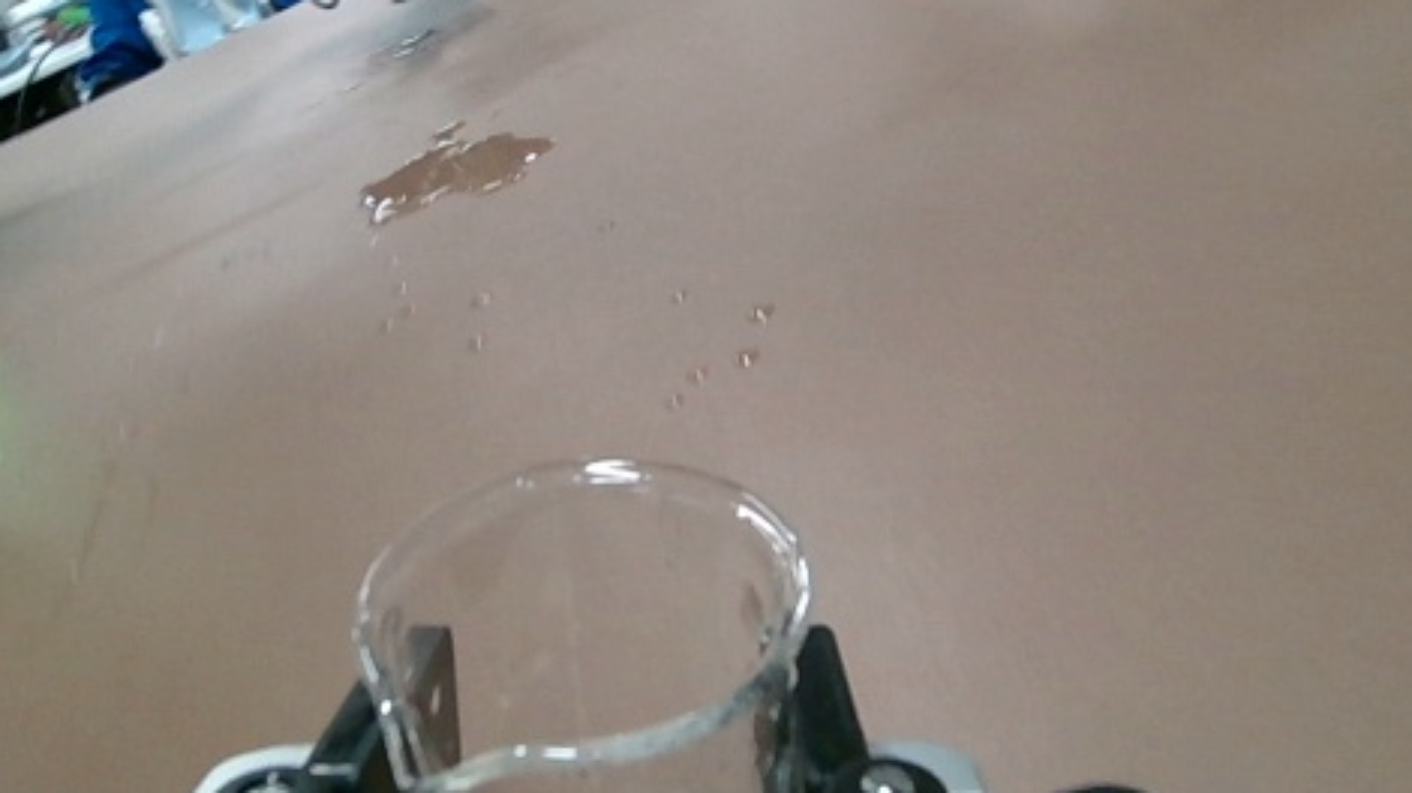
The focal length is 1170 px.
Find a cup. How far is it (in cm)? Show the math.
Position in the image: (605, 782)
Endpoints: (380, 714), (788, 714)
Size in pixels = 788 - 380 = 408 px
Actual size ≈ 4.7 cm
Depth = focal length * actual size / size in pixels = 1170 * 4.7 / 408 = 13.5 cm
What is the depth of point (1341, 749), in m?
0.228
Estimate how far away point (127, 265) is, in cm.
87.1
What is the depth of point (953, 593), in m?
0.300
